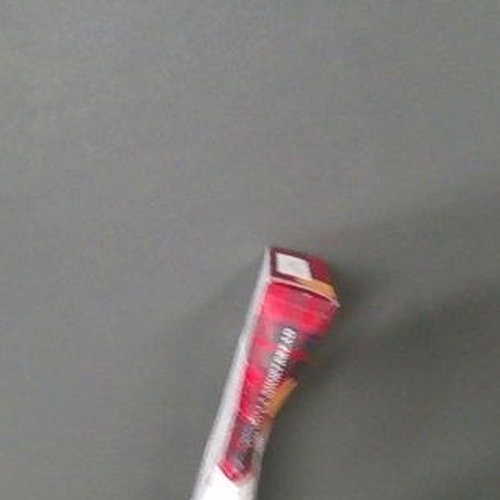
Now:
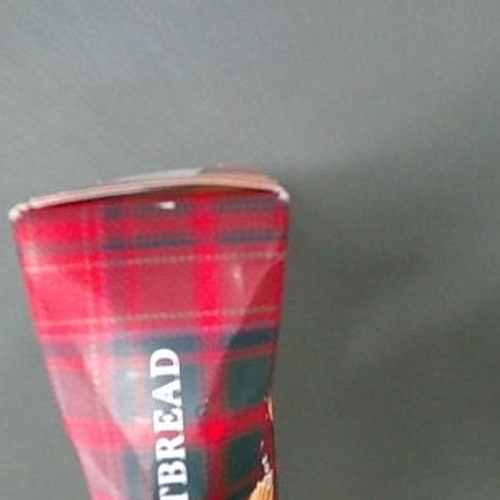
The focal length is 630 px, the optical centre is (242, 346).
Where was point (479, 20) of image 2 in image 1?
[375, 167]
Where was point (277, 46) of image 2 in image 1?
[270, 166]
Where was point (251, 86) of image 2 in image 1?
[254, 184]
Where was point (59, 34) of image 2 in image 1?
[157, 145]
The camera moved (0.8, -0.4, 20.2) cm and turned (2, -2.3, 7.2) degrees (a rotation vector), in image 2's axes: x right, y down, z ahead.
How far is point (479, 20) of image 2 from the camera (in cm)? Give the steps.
Same point in image 1: (375, 167)
Lens distortion: small
Without the rotation = (375, 167) rotated by (-2, 2.3, -7.2) degrees = (378, 172)
Shift in y = 172 - 20 = 152 px
Pixels from centre = 172 - 346 = -174 px
Depth = (focal length * move down - pixels from centre * move ahead) / shift = (630 * (-0.4) - (-174) * 20.2) / 152 = (-252 - (-3514.8)) / 152 = 3262.8 / 152 = 21.5 cm
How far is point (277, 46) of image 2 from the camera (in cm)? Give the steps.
Same point in image 1: (270, 166)
Lens distortion: small
Without the rotation = (270, 166) rotated by (-2, 2.3, -7.2) degrees = (274, 186)
Shift in y = 186 - 46 = 140 px
Pixels from centre = 186 - 346 = -160 px
Depth = (focal length * move down - pixels from centre * move ahead) / shift = (630 * (-0.4) - (-160) * 20.2) / 140 = (-252 - (-3232)) / 140 = 2980 / 140 = 21.3 cm
